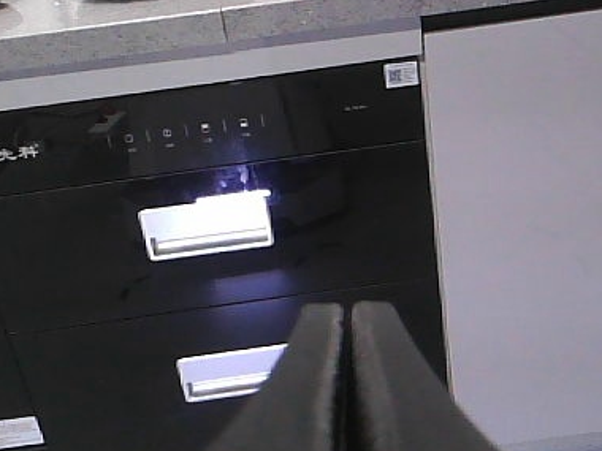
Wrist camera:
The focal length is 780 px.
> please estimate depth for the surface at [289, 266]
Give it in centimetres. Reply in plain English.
The picture puts the surface at [289, 266] at a depth of 111.7 cm.
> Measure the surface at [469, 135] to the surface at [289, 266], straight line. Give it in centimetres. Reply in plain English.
The surface at [289, 266] lies at a distance from the surface at [469, 135] of about 31.2 cm.
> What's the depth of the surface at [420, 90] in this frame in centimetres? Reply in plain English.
The depth of the surface at [420, 90] is 98.8 cm.
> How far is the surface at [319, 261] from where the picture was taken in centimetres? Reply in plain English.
Measured from the camera, the surface at [319, 261] is 111.6 cm away.
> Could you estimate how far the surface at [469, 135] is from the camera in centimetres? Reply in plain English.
The camera depth at the surface at [469, 135] is 101.9 cm.
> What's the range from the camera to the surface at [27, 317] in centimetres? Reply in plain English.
The distance from the camera to the surface at [27, 317] comes out to 116.7 cm.
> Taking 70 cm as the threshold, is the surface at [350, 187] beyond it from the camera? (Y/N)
Y
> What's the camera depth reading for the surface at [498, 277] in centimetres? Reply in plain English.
The surface at [498, 277] has a depth from the camera of 107.9 cm.
